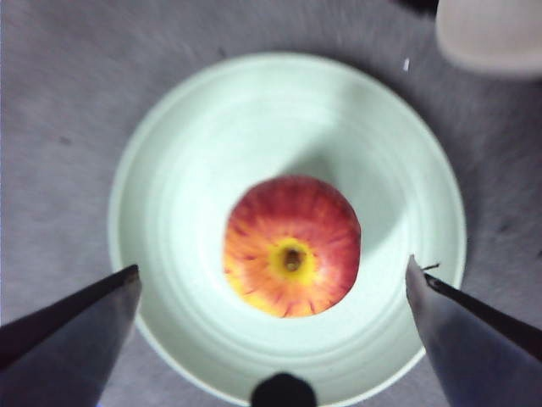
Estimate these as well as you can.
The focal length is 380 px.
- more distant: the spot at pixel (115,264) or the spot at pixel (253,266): the spot at pixel (115,264)
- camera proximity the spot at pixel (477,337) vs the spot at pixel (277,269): the spot at pixel (477,337)
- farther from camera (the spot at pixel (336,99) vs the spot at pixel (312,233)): the spot at pixel (336,99)
